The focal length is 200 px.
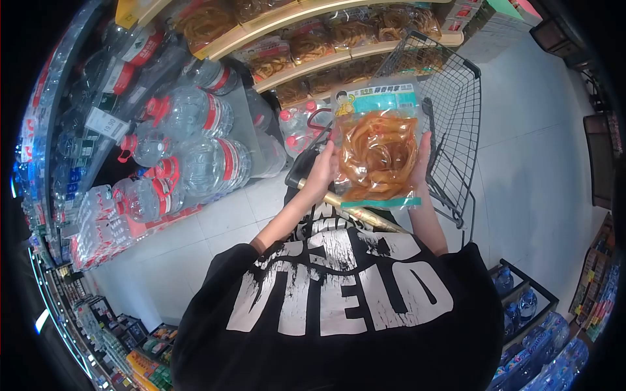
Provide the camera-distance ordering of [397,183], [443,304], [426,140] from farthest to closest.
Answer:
1. [397,183]
2. [426,140]
3. [443,304]

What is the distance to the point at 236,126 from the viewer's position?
858 millimetres

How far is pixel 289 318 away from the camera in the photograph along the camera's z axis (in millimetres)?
195

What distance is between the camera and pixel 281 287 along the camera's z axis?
22.4cm

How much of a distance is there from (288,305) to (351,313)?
0.244 feet

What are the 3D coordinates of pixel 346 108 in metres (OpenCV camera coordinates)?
(0.050, -0.187, 0.361)

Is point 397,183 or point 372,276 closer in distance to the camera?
point 372,276

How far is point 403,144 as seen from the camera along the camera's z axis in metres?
0.330

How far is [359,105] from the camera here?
348 millimetres

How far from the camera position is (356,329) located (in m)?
0.184

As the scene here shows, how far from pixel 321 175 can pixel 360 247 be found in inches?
5.80

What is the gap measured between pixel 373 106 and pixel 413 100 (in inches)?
3.07

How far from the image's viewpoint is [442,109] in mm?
795

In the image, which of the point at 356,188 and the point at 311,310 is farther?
the point at 356,188

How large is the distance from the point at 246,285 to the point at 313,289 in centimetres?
9.1

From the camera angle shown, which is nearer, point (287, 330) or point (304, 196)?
point (287, 330)

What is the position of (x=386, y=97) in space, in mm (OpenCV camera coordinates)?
(122, -198, 322)

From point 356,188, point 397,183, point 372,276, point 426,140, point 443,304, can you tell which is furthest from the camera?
point 356,188

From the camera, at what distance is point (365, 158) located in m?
0.374

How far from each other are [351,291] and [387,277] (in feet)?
0.176

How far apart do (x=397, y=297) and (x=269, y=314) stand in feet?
0.517

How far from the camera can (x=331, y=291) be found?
0.827 feet

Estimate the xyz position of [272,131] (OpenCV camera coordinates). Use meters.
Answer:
(-0.332, -0.499, 1.294)
